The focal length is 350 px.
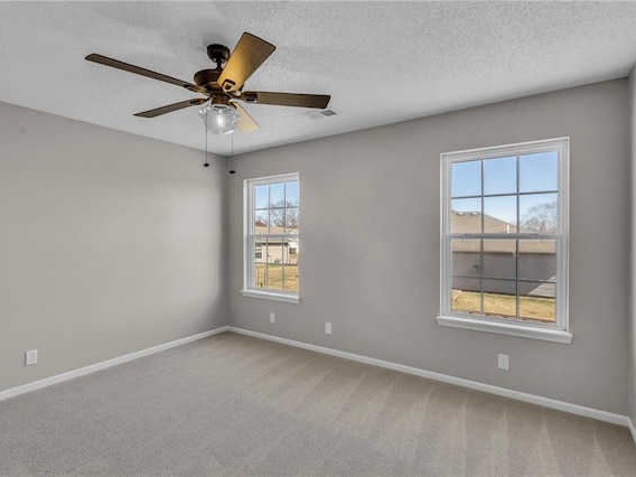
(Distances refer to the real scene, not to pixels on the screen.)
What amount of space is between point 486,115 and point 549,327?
185 centimetres

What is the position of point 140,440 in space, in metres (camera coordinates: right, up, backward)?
(-1.20, -1.37, -2.33)

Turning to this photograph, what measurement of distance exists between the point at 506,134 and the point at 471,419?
2.30m

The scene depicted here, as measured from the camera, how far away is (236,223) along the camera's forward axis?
4.91 meters

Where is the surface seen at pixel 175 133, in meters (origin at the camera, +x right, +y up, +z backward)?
(-1.59, 1.17, -3.85)

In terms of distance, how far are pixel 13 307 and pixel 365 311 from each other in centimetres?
324

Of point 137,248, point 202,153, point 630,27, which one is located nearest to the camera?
point 630,27

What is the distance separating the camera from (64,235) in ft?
10.8

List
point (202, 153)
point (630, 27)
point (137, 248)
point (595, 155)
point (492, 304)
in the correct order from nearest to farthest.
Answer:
point (630, 27)
point (595, 155)
point (492, 304)
point (137, 248)
point (202, 153)

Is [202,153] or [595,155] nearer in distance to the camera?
[595,155]

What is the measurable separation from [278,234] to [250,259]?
2.04ft

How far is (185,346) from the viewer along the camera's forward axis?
4246mm

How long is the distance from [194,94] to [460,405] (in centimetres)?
328

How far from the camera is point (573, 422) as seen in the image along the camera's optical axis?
2547mm

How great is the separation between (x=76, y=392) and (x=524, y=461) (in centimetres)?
349

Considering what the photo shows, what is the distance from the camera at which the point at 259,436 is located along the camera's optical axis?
240cm

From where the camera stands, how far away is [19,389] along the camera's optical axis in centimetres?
298

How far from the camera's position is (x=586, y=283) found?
8.70 feet

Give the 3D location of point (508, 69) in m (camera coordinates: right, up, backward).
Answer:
(1.32, 1.16, -2.40)

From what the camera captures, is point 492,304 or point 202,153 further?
point 202,153

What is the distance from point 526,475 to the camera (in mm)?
2009

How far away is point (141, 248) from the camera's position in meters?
3.94
